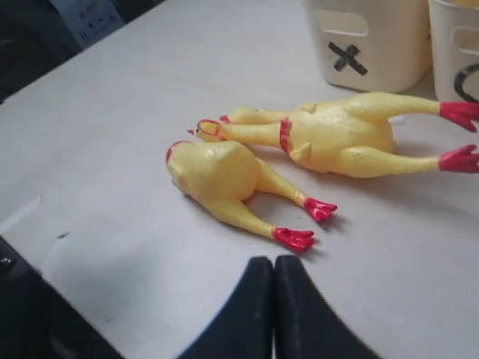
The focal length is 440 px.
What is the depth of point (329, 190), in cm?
51.5
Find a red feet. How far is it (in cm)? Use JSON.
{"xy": [461, 160], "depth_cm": 40.5}
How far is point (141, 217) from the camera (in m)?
0.555
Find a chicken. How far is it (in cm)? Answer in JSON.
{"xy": [219, 174], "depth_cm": 48.9}
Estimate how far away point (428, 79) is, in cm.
62.6
